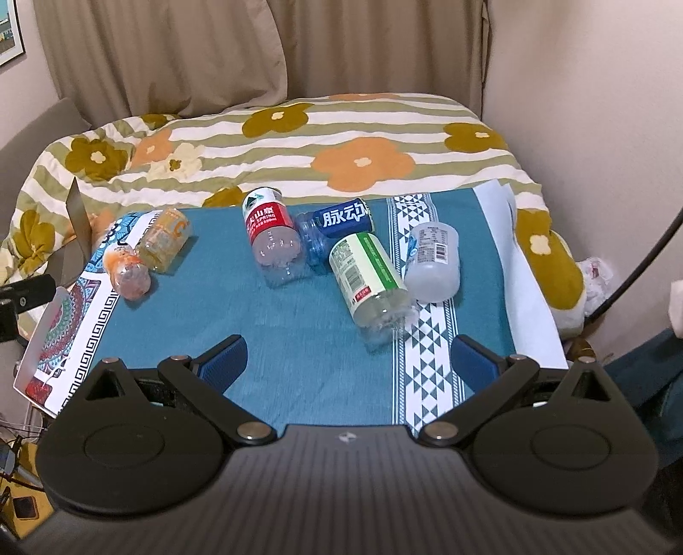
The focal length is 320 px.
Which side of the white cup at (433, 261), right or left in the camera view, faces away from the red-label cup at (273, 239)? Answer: Right.
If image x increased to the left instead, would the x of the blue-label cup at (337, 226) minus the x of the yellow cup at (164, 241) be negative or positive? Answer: Negative.
